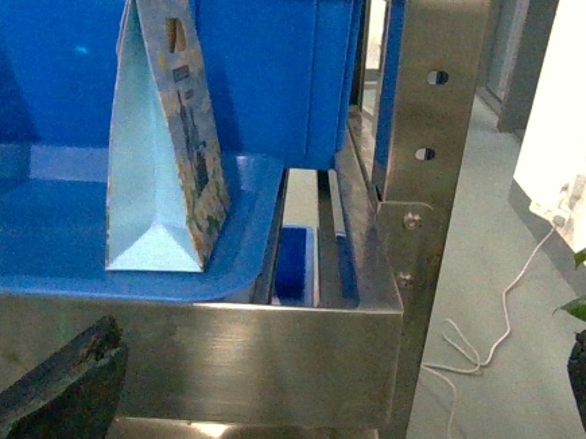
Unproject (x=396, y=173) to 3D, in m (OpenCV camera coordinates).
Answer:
(0.067, -0.030, 0.345)

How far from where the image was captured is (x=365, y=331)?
0.236 m

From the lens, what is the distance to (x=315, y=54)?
447mm

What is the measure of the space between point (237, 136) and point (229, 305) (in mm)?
261

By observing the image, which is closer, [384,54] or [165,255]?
[165,255]

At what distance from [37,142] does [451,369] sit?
119.8 centimetres

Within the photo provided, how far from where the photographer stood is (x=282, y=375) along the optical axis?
0.244 metres

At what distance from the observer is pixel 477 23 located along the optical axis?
303mm

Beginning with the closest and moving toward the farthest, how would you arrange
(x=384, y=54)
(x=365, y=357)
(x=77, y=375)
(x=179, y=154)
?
(x=77, y=375) → (x=365, y=357) → (x=179, y=154) → (x=384, y=54)

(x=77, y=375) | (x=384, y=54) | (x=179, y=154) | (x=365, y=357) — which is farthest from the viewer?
(x=384, y=54)

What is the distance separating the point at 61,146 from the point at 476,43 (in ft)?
1.148

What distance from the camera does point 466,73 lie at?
314 millimetres

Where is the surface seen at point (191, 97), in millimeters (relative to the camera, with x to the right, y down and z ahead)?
(-63, -77, 339)

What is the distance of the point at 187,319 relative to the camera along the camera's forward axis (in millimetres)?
237

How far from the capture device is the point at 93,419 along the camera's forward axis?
0.090 metres

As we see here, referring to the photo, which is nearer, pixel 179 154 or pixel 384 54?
pixel 179 154

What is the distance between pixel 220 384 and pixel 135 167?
0.386 feet

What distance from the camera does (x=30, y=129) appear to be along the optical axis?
1.550ft

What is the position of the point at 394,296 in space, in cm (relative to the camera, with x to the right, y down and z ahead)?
(4.6, 3.5, 24.5)

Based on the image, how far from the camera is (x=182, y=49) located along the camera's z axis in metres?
0.335

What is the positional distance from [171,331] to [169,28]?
0.592 ft

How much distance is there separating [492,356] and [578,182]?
2.058ft
